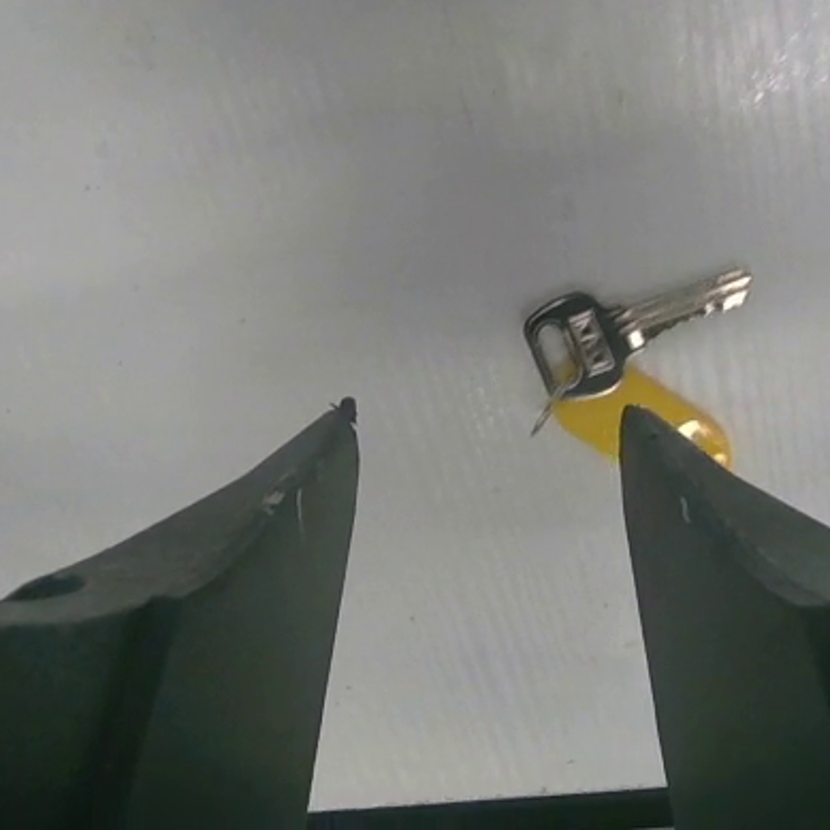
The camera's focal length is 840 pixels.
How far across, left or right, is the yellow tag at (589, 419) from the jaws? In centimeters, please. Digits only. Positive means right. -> 2.4
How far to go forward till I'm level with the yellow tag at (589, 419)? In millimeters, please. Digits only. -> 31
